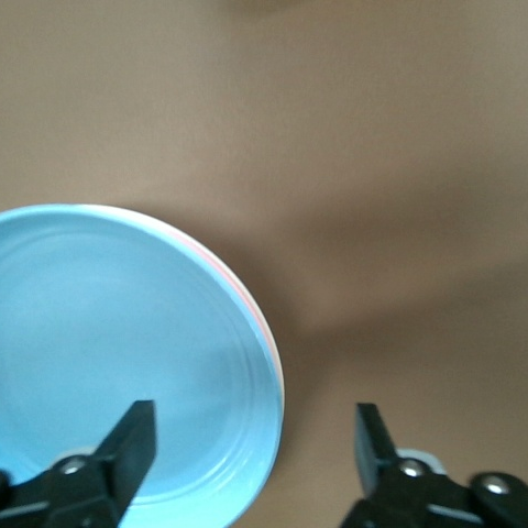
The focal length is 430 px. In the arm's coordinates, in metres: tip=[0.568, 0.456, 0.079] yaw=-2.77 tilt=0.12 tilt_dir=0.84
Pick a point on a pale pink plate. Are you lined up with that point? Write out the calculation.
Pale pink plate: at (270, 342)
Going straight down, the gripper lands at: (275, 365)
Error right in the picture ≈ -0.003 m
Error up in the picture ≈ 0.011 m
Picture right, in the arm's axes = (cos(yaw), sin(yaw)) = (cos(-2.77), sin(-2.77)) = (-0.932, -0.363)
Picture up, in the arm's axes = (-sin(yaw), cos(yaw)) = (0.363, -0.932)
Move = error right · picture right + error up · picture up = -0.003 · (-0.932, -0.363) + 0.011 · (0.363, -0.932) = (0.007, -0.009) m
New position = tip + move = (0.568, 0.456) + (0.007, -0.009) = (0.575, 0.447) m
Length of the move = √(0.007² + (-0.009)²) = 0.011 m
Lined up (within 0.02 m)? 0.011 < 0.02, so yes
